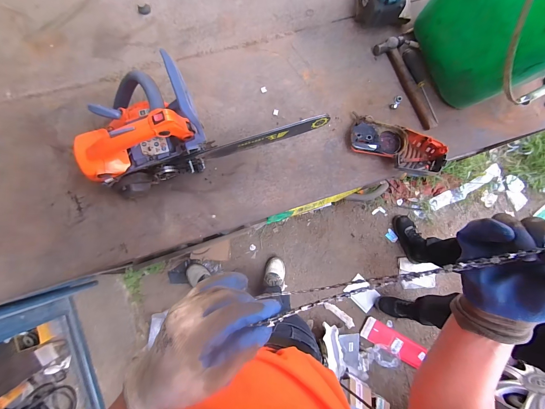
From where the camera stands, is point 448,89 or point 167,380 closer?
point 167,380

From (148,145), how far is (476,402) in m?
0.618

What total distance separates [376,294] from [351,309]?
0.527 ft

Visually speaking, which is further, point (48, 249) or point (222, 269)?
point (222, 269)

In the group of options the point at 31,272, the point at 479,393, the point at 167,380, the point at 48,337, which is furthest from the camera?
the point at 48,337

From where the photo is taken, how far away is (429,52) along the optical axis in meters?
0.613

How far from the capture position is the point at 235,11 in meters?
0.621

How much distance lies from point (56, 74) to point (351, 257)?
4.630 feet

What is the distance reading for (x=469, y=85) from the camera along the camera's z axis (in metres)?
0.557

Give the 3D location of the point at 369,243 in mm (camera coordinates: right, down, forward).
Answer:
(561, 226, 1455)

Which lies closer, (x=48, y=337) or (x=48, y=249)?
(x=48, y=249)

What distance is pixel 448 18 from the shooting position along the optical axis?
54.0 centimetres

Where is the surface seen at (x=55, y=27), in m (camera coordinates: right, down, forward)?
(-0.500, -0.407, 0.579)

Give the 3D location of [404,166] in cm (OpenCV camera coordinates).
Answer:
(31.5, -9.0, 60.5)

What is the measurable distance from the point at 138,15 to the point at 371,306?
1.558m

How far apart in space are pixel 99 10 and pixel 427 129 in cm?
83.0

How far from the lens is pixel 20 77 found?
1.821ft

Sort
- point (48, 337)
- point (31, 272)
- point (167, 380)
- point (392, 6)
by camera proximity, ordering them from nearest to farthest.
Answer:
1. point (167, 380)
2. point (31, 272)
3. point (392, 6)
4. point (48, 337)

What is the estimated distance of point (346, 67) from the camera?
0.629m

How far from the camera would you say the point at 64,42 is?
0.575 m

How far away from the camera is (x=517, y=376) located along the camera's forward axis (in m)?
1.189

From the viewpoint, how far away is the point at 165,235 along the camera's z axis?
21.76 inches

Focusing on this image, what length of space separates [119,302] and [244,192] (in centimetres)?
107.8
